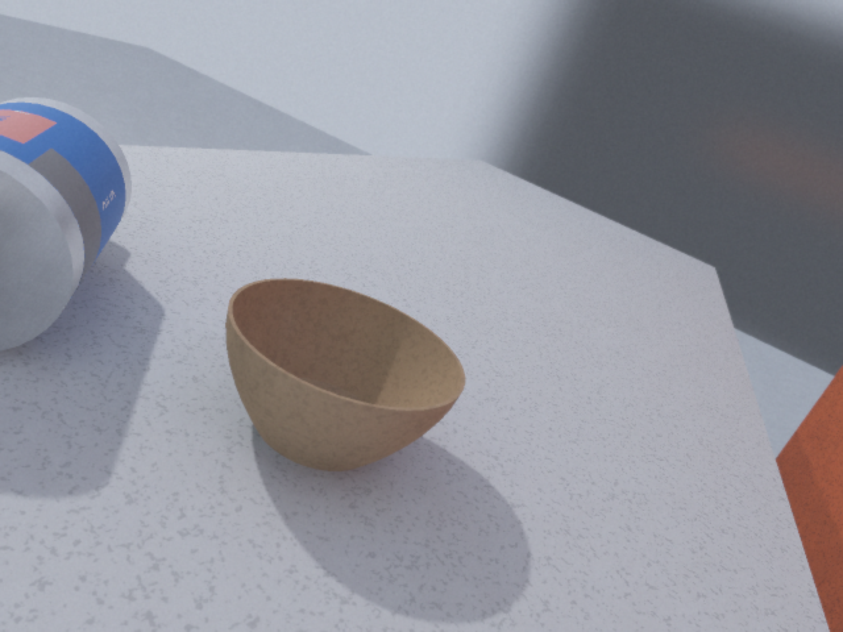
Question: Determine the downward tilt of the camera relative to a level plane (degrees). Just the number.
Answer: 21

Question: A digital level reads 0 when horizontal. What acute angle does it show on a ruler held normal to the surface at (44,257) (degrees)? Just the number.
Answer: 0

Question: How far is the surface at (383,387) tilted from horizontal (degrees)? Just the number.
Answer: 58

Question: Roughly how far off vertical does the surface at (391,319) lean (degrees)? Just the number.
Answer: 9

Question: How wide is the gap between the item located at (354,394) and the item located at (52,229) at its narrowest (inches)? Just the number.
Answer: 2

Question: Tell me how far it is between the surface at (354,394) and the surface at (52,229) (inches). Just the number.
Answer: 5

